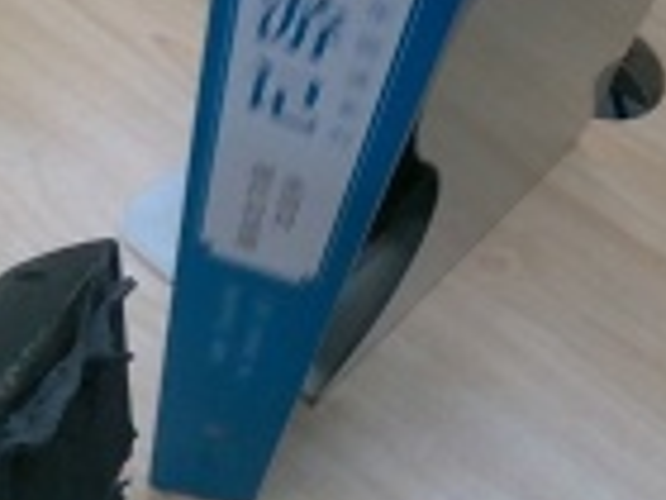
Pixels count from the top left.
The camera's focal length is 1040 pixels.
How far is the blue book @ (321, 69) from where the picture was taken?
approx. 137 millimetres

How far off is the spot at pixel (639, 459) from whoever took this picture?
approx. 292 millimetres

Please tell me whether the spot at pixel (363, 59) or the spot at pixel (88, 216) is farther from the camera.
the spot at pixel (88, 216)

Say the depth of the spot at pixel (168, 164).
approx. 324 millimetres

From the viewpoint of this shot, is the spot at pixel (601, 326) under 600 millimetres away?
yes

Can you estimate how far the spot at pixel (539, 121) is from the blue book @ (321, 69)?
approx. 153 millimetres

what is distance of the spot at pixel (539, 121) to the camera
approx. 278 millimetres

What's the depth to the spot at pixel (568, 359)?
approx. 307 millimetres

